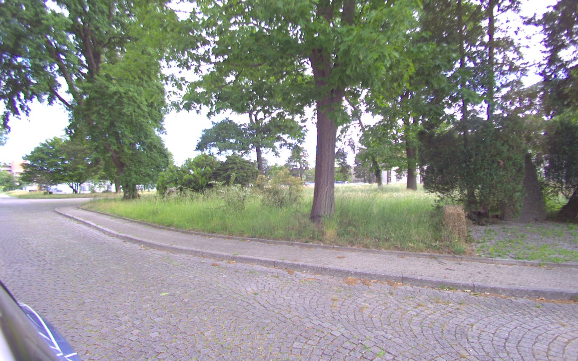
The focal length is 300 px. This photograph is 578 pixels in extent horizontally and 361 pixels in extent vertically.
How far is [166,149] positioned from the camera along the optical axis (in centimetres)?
3118

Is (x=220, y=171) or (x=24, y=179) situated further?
(x=24, y=179)

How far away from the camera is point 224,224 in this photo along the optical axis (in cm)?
927

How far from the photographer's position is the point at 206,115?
690cm

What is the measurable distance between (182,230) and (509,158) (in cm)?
1018

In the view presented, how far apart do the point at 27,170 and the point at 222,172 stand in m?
57.9

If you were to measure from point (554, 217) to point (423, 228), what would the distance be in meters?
6.95

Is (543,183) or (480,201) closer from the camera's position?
(480,201)

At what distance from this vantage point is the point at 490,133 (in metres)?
8.74

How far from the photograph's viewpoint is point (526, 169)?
9.14 meters

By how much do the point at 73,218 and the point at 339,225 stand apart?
14.4 meters

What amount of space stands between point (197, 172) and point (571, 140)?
1893 cm

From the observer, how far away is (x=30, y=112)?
2943cm

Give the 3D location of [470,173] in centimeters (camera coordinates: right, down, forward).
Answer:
(568, -18, 919)

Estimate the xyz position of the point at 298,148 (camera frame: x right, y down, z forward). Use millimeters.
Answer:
(1562, -3317, 33080)

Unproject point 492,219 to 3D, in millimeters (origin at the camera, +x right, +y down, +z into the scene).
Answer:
(6862, 1278, 9935)

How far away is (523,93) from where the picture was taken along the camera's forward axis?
9.72 metres

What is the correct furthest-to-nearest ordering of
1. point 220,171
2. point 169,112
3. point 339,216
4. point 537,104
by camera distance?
1. point 220,171
2. point 537,104
3. point 339,216
4. point 169,112

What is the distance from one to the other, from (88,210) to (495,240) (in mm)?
21282

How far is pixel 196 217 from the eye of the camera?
10.4 meters

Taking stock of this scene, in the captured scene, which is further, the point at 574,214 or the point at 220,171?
the point at 220,171

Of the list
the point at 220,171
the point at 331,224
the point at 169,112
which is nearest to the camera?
the point at 169,112

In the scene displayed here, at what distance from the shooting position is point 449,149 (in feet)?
33.4
